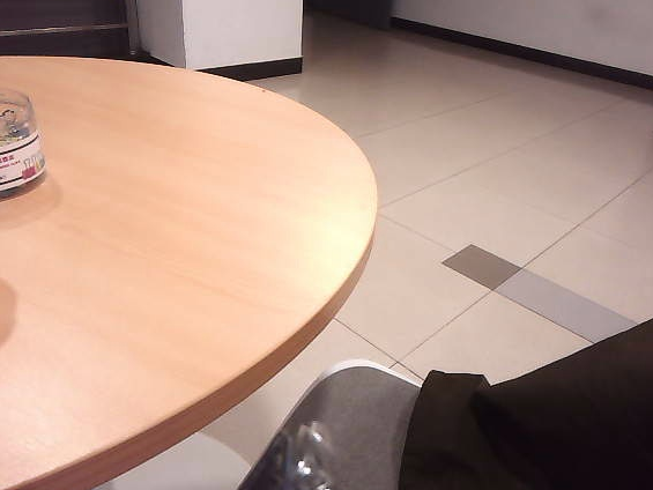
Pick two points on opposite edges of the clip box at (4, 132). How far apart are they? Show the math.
Physical size ≈ 8.3 cm
Edges: (4, 91), (4, 192)
Apparent size = 192 - 91 = 101 px
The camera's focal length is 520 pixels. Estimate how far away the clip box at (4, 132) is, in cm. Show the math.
Distance from the camera = focal length · physical size / apparent size = 520 · 8.3 / 101 = 42.7 cm
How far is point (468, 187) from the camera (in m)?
2.264
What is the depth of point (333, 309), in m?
0.369
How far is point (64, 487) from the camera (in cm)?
24.3
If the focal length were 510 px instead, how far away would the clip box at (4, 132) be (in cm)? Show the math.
Distance from the camera = focal length · physical size / apparent size = 510 · 8.3 / 101 = 41.9 cm
